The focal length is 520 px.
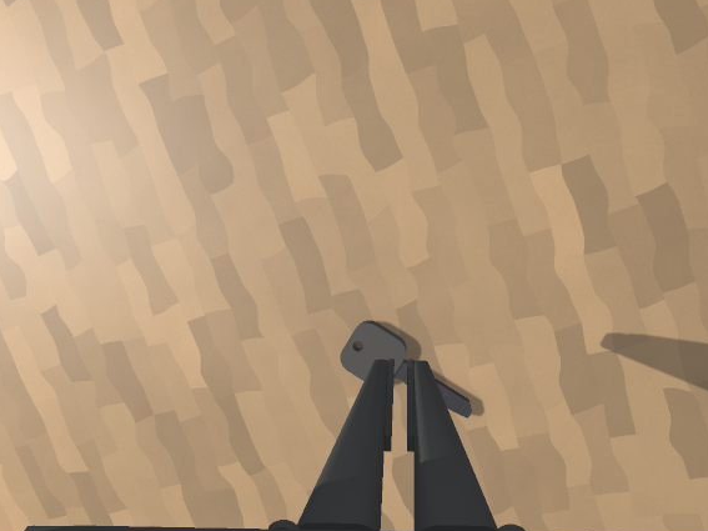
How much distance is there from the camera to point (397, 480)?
0.660 ft

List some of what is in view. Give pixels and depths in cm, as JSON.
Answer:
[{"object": "key", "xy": [386, 347], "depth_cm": 18.8}]

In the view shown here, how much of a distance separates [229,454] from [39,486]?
0.305ft

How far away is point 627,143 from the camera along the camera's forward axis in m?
0.159

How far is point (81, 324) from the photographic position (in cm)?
22.1

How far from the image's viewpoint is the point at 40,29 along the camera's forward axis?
0.659 feet

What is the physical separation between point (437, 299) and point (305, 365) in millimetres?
57

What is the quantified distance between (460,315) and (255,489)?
112 mm

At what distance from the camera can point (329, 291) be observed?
19.3 centimetres

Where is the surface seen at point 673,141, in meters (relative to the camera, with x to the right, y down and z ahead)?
(0.101, -0.039, 0.156)

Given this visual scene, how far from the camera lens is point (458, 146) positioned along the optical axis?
0.172 metres

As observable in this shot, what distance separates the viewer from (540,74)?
0.162 metres

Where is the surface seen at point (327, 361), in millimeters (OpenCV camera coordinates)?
(-9, 36, 199)

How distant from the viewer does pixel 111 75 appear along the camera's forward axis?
19.8 cm

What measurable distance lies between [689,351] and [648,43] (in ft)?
0.332

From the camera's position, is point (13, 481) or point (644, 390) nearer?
point (644, 390)
